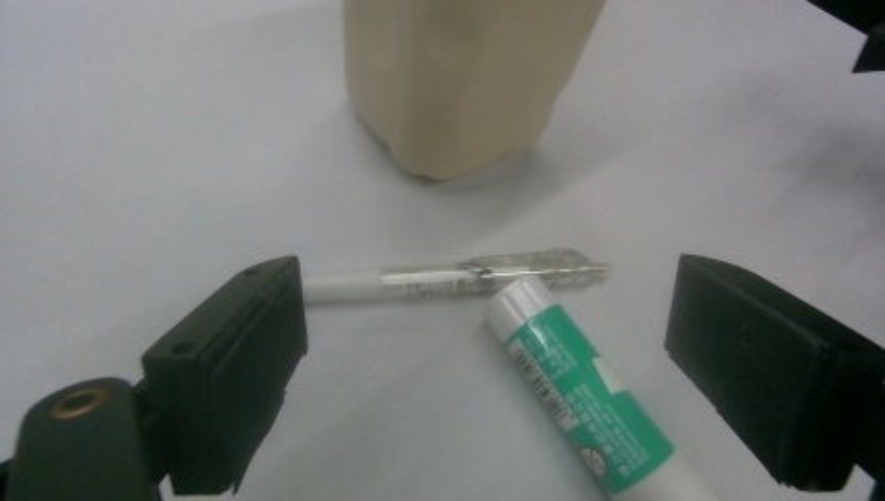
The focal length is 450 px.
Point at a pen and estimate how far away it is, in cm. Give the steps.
Location: (439, 280)
Opposite edges: (454, 264), (457, 297)
Span in the image = √((457 - 454)² + (297 - 264)²) = 33 px
True span ≈ 1.3 cm
Distance = focal length · true span / span in the image = 450 · 1.3 / 33 = 17.7 cm
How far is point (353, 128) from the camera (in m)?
0.220
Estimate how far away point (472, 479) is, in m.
0.146
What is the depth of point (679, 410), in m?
0.171
